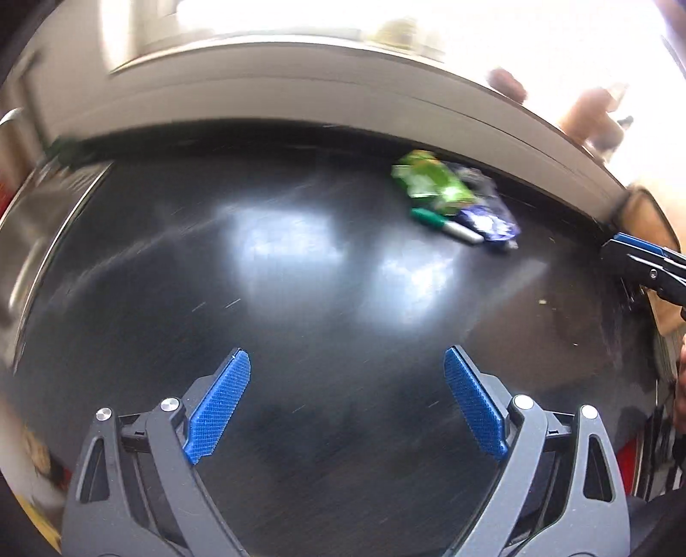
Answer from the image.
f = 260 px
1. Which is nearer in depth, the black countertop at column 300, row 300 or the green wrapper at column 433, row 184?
I'd say the black countertop.
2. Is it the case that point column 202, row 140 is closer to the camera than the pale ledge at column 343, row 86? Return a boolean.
false
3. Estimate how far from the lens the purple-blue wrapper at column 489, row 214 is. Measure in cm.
It's 34.4 centimetres away.
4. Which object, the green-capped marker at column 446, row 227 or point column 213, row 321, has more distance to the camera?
The green-capped marker at column 446, row 227 is further away.
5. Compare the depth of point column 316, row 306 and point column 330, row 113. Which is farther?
The farther one is point column 330, row 113.
